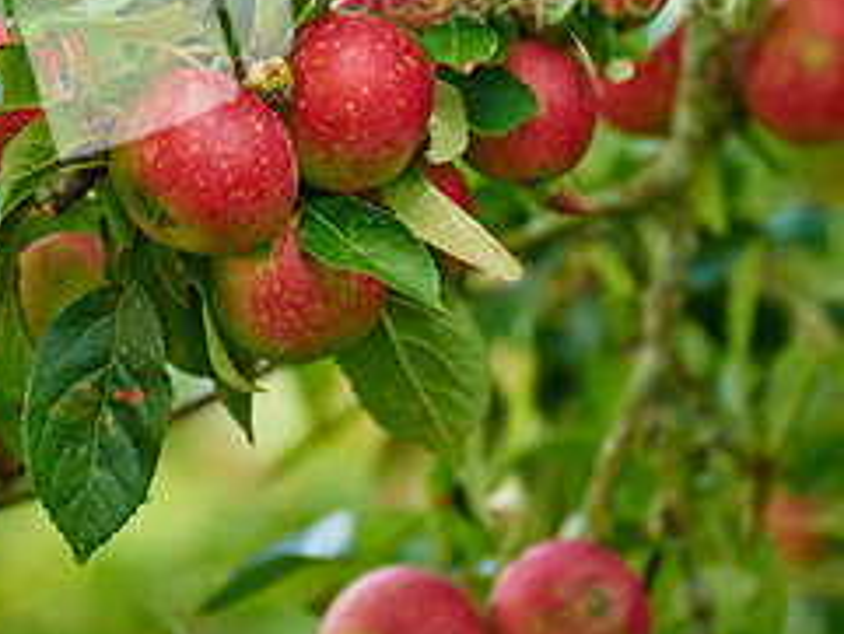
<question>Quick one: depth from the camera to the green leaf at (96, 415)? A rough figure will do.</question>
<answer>approx. 87 cm</answer>
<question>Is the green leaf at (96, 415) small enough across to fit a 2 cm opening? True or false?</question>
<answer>false</answer>
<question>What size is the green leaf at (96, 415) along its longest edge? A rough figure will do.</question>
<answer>approx. 8 cm</answer>
